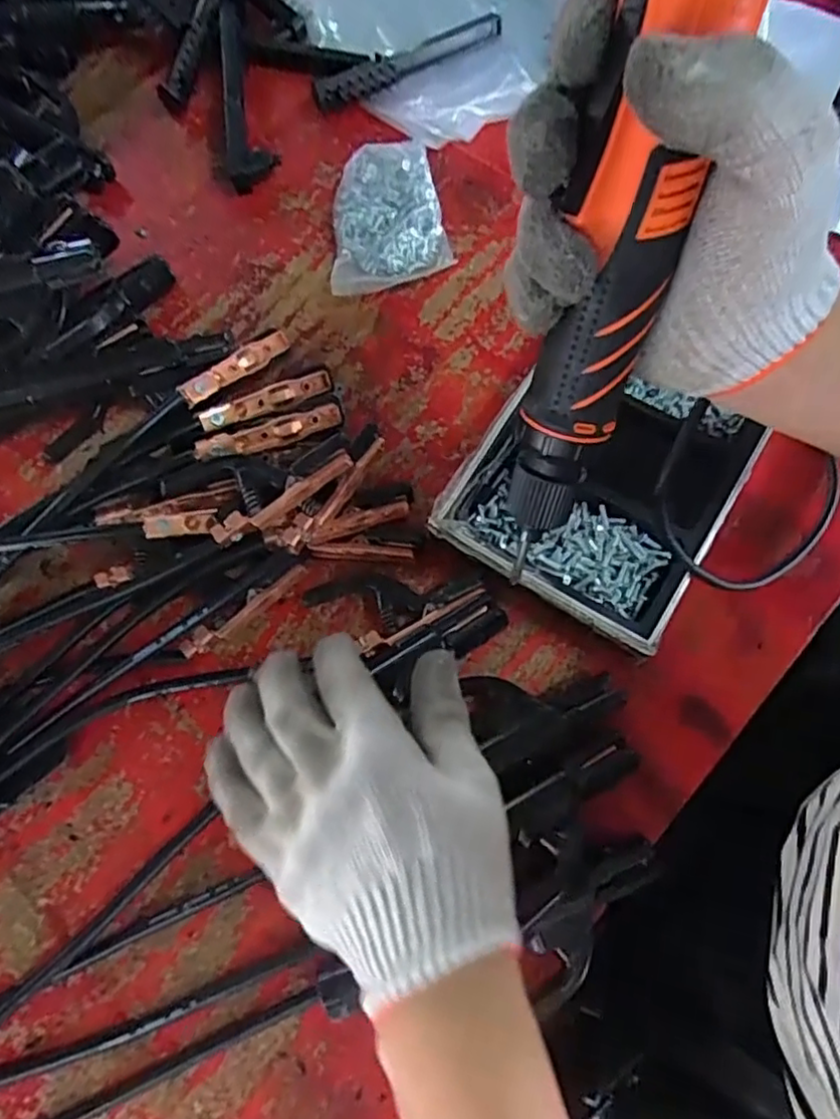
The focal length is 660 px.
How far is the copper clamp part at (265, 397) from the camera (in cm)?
45.6
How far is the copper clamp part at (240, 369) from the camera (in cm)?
46.6
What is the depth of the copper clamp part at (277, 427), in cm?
43.3
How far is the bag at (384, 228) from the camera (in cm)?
52.2
